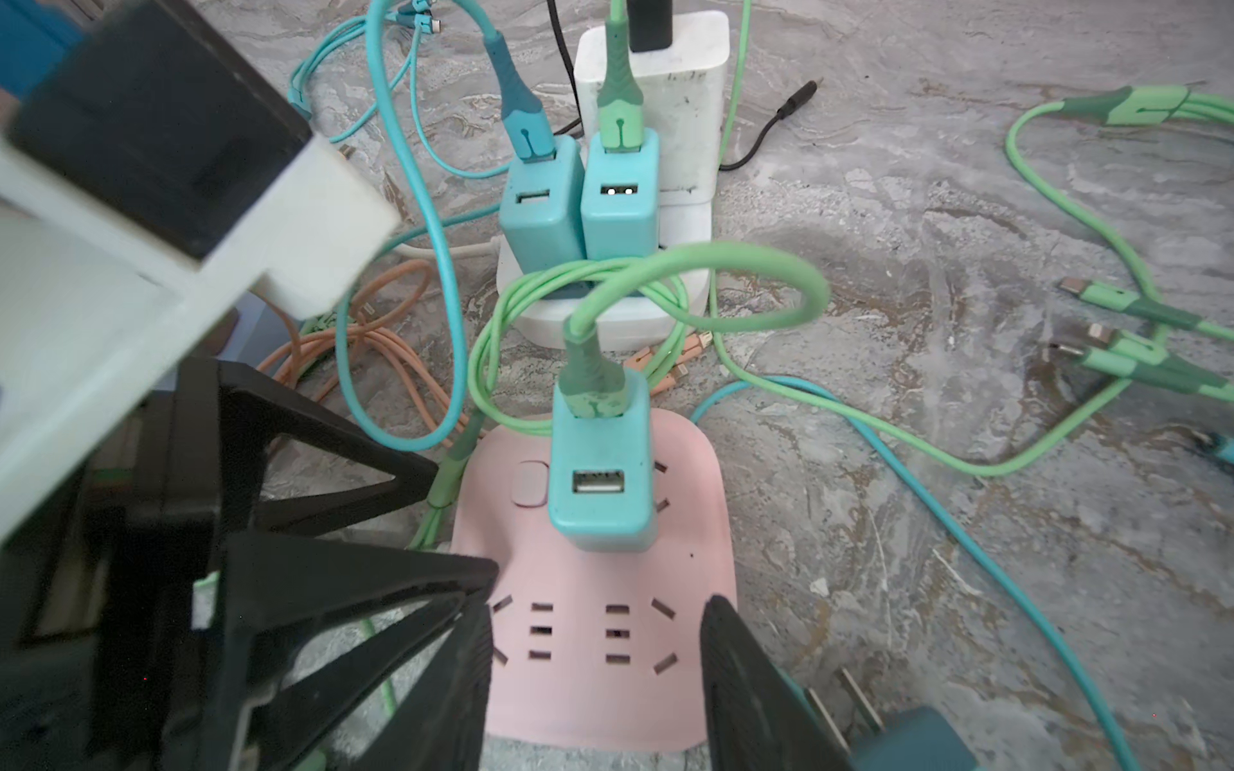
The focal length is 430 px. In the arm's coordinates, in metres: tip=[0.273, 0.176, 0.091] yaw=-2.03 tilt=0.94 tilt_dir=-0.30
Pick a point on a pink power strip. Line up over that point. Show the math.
Pink power strip: at (601, 667)
Where the gripper would land: (614, 617)
Gap right in the image ≈ -0.004 m
Gap up in the image ≈ -0.013 m
Image right, in the arm's axes = (cos(yaw), sin(yaw)) = (cos(-2.03), sin(-2.03)) = (-0.443, -0.896)
Image up, in the arm's axes = (-sin(yaw), cos(yaw)) = (0.896, -0.443)
Move = gap right × image right + gap up × image up = -0.004 × (-0.443, -0.896) + (-0.013) × (0.896, -0.443) = (-0.010, 0.009) m
Goal = tip + move = (0.273, 0.176) + (-0.010, 0.009) = (0.263, 0.185) m
Distance to move = √((-0.010)² + 0.009²) = 0.013 m
Lined up before the move (within 0.02 m)? 0.013 < 0.02, so yes
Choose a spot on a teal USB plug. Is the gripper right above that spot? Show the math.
Teal USB plug: at (601, 480)
Where the gripper would land: (614, 617)
Gap right in the image ≈ 0.006 m (measured parallel to the ground, though from here the point appears left of the landing spot)
Gap up in the image ≈ 0.029 m
Image right, in the arm's axes = (cos(yaw), sin(yaw)) = (cos(-2.03), sin(-2.03)) = (-0.443, -0.896)
Image up, in the arm's axes = (-sin(yaw), cos(yaw)) = (0.896, -0.443)
Move = gap right × image right + gap up × image up = 0.006 × (-0.443, -0.896) + 0.029 × (0.896, -0.443) = (0.023, -0.018) m
Goal = tip + move = (0.273, 0.176) + (0.023, -0.018) = (0.296, 0.158) m
Distance to move = √(0.023² + (-0.018)²) = 0.029 m
Lined up (within 0.02 m)? 0.029 ≥ 0.02, so no
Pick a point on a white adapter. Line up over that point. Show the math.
White adapter: at (667, 100)
Where the gripper would land: (614, 617)
Gap right in the image ≈ 0.033 m
Gap up in the image ≈ 0.155 m
Image right, in the arm's axes = (cos(yaw), sin(yaw)) = (cos(-2.03), sin(-2.03)) = (-0.443, -0.896)
Image up, in the arm's axes = (-sin(yaw), cos(yaw)) = (0.896, -0.443)
Move = gap right × image right + gap up × image up = 0.033 × (-0.443, -0.896) + 0.155 × (0.896, -0.443) = (0.124, -0.098) m
Goal = tip + move = (0.273, 0.176) + (0.124, -0.098) = (0.397, 0.078) m
Distance to move = √(0.124² + (-0.098)²) = 0.158 m
Lined up before the move (within 0.02 m)? 0.158 ≥ 0.02, so no
